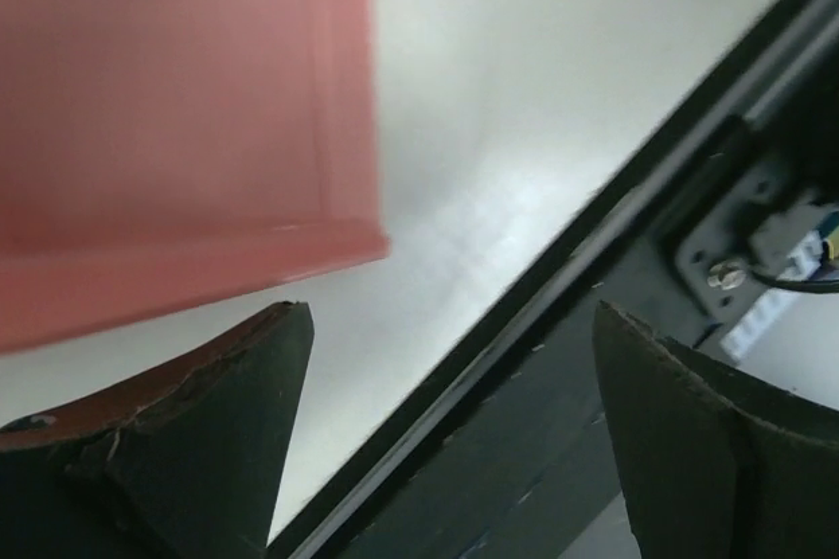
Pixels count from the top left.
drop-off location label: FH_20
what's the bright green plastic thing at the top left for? The plastic thing at the top left is reddish-pink, not green, and I can't tell what it's for.
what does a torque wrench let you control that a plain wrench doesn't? How tightly a fastener is turned
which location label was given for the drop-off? FH_20
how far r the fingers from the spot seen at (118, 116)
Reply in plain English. The spot seen at (118, 116) sits 3.7 inches from the gripper's fingertips.
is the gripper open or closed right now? It's open, with a wide gap between the two fingers.
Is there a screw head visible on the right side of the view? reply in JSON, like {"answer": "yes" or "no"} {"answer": "yes"}
